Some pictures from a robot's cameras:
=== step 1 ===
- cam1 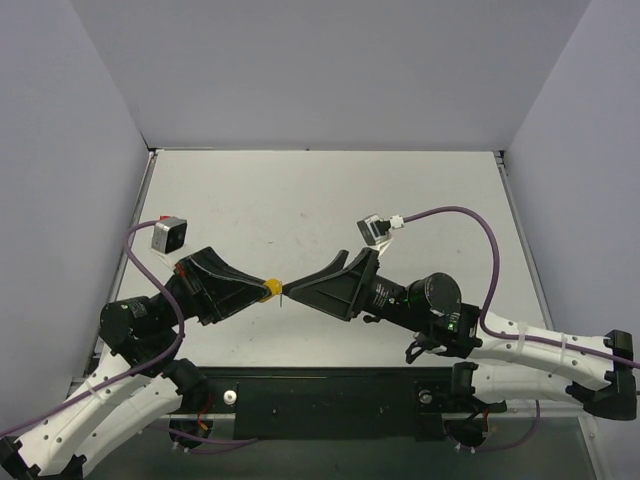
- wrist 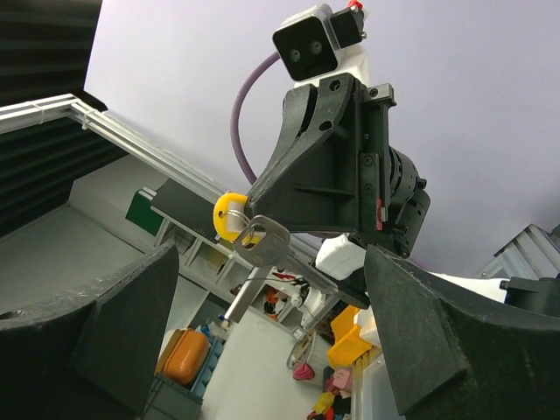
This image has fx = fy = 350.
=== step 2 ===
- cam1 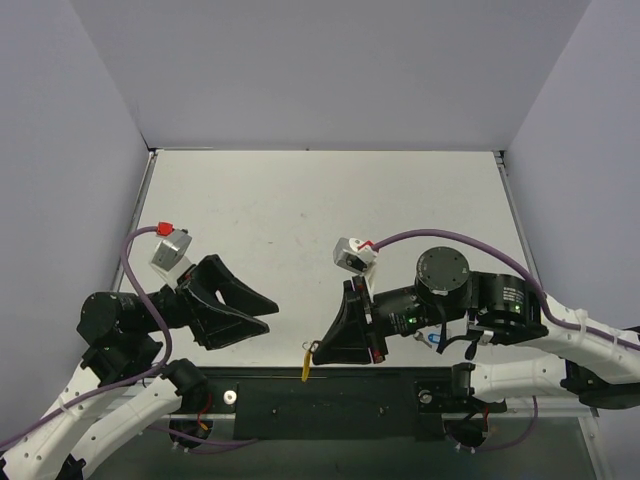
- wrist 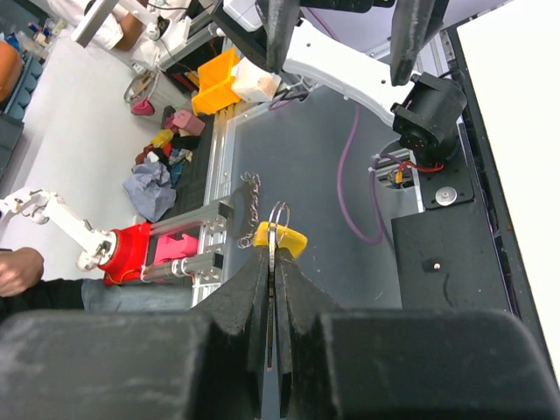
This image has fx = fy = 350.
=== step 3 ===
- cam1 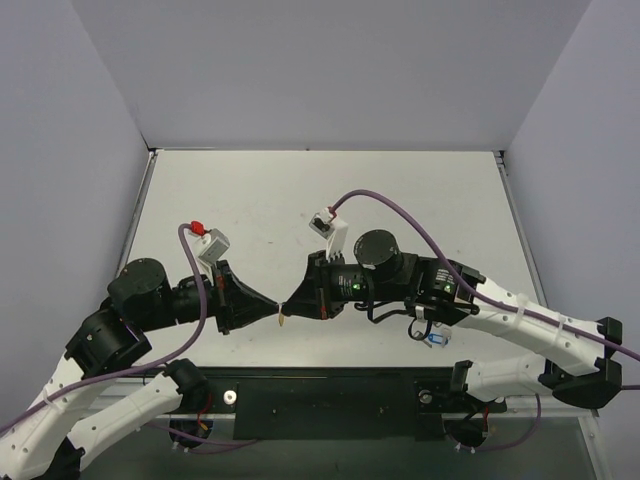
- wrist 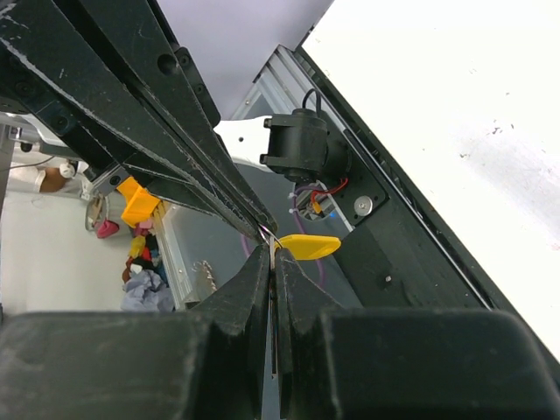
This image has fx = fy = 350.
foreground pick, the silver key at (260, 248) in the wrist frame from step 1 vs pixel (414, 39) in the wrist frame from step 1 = silver key at (260, 248) in the wrist frame from step 1
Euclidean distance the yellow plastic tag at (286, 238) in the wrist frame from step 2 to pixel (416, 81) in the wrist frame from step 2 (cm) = 39.3
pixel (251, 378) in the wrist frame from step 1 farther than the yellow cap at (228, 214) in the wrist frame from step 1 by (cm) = 232.8
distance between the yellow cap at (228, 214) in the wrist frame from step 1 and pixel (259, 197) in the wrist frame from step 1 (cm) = 1.9
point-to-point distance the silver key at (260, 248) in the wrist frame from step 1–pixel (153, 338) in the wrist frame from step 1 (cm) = 5.8
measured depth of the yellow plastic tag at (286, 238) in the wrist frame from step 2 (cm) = 14.1
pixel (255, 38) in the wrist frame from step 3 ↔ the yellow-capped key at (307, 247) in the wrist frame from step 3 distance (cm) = 58.1
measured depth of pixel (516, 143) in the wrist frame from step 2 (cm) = 48.6
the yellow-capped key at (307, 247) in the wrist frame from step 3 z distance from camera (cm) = 16.6
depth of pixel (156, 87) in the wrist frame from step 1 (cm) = 68.1
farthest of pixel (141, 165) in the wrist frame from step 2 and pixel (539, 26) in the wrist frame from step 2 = pixel (141, 165) in the wrist frame from step 2
